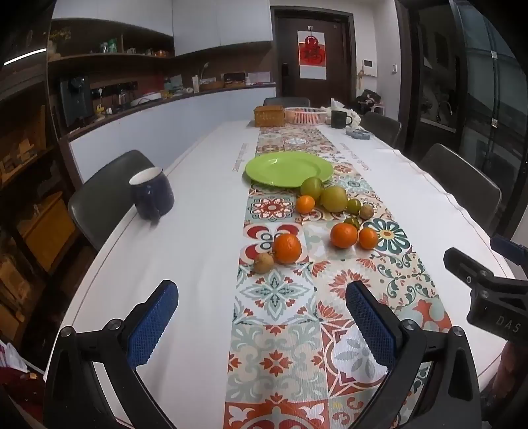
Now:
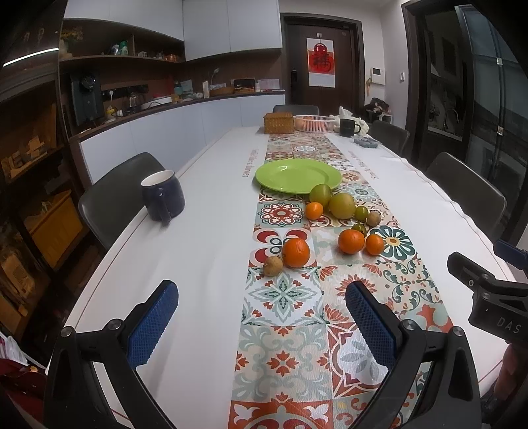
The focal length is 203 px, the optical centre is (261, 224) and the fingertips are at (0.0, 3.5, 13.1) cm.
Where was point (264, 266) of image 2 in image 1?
[254, 263]
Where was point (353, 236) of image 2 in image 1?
[345, 230]
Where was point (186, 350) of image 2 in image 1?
[183, 351]
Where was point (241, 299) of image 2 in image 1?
[232, 298]
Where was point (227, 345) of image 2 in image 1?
[219, 345]
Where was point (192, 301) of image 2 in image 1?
[184, 301]
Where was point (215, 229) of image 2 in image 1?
[205, 227]
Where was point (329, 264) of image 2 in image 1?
[321, 259]
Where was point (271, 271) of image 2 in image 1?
[262, 268]
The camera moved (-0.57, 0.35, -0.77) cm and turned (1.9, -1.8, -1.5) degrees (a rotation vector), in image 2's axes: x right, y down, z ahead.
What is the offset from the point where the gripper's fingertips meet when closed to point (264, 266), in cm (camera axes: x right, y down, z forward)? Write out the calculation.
In image 1: (254, 263)
Lens distortion: small
Corrected for the turn = (254, 263) rotated by (-1.9, 1.8, 1.5) degrees = (259, 270)
Shift in x = 259 - 264 = -5 px, too small to triangulate
Estimated depth: about 27.1 cm
Right of the camera = (x - centre x) * depth / focal length = (264 - 261) * 27.1 / 203 = 0.4 cm
Down from the camera = (y - centre y) * depth / focal length = (266 - 224) * 27.1 / 203 = 5.6 cm
Offset = (right, down, depth) - fingertips = (0.4, 5.6, 27.1) - (0.0, 3.5, 13.1) = (0.4, 2.1, 14.0) cm
Between the fingers? no
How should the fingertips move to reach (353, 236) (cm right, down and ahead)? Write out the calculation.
In image 1: (345, 230)
Lens distortion: small
Corrected for the turn = (345, 230) rotated by (-1.9, 1.8, 1.5) degrees = (352, 239)
Shift in y = 239 - 236 = 3 px, too small to triangulate
Estimated depth: about 28.3 cm
Right of the camera: about 13.7 cm
Down from the camera: about 1.7 cm
Offset = (right, down, depth) - fingertips = (13.7, 1.7, 28.3) - (0.0, 3.5, 13.1) = (13.7, -1.8, 15.2) cm
Between the fingers? no
